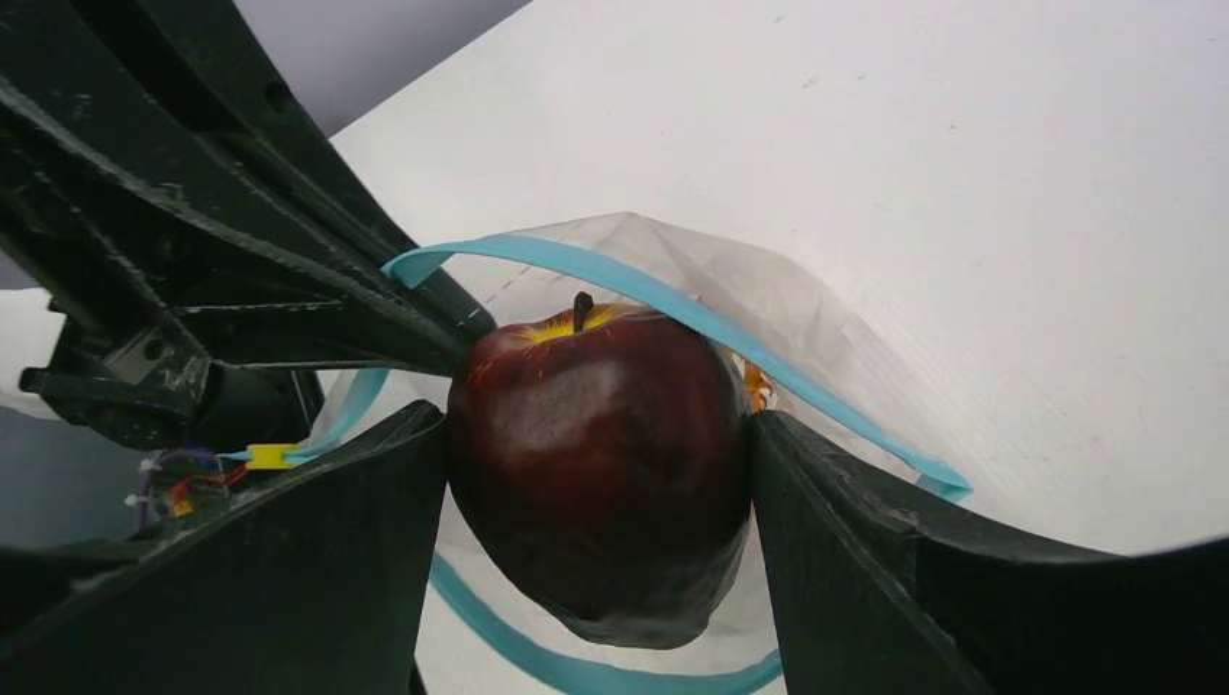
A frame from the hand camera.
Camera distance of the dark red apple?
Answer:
12.3 cm.
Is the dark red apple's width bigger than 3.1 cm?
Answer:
Yes.
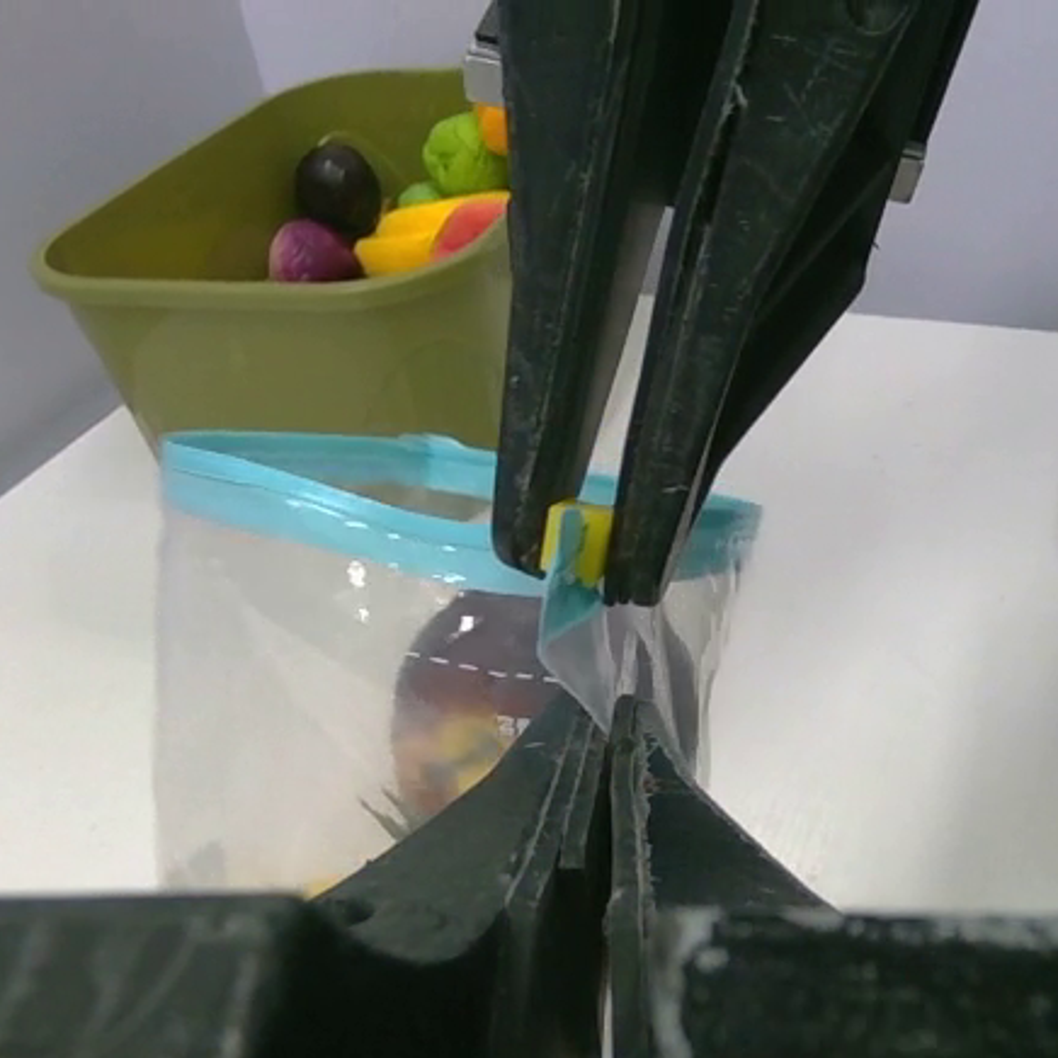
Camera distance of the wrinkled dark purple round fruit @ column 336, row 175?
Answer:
79.5 cm.
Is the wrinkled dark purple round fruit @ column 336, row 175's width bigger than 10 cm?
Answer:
No.
